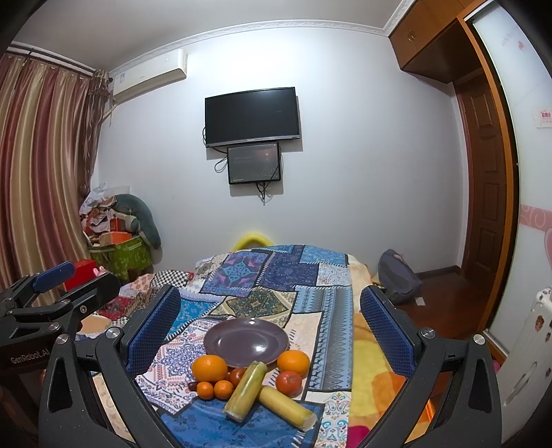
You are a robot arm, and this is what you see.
**Question:** how far away is the dark bag at (397, 280) from the camera in this shot
In metres, please.
**Answer:** about 1.42 meters

**Question:** Work out how far the bed at (368, 366) is from the camera's viewpoint. In metres, please.
**Answer:** about 0.32 meters

**Question:** Is the empty purple plate at (245, 342) nearer the camera than the spot at (337, 90), or is it the reverse?
**Answer:** the empty purple plate at (245, 342)

**Question:** How far does the camera sit from the wooden floor at (444, 303)? In metres, please.
**Answer:** about 1.22 meters

**Question:** Range to the spot at (122, 159)? In metres, please.
**Answer:** about 1.66 meters

**Question:** Which object, the spot at (246, 357) or the spot at (303, 81), has more distance to the camera?
**Answer:** the spot at (303, 81)

**Question:** How far off is the spot at (130, 234) from whoever took this picture? In metres, please.
**Answer:** about 1.55 meters

